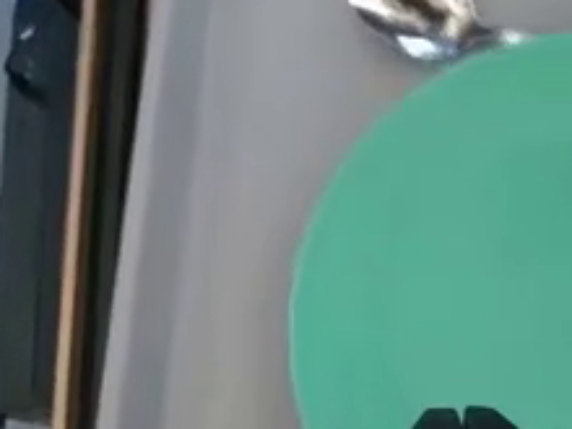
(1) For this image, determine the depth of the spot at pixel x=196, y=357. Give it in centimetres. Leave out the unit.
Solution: 38.2
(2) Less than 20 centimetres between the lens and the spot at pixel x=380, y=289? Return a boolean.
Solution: False
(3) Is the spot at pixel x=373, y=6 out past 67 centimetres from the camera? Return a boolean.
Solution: False
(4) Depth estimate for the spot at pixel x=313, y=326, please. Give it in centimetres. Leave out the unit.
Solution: 35.3
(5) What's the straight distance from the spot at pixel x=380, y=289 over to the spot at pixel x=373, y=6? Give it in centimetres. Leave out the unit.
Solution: 13.6
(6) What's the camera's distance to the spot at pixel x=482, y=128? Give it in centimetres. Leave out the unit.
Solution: 37.0
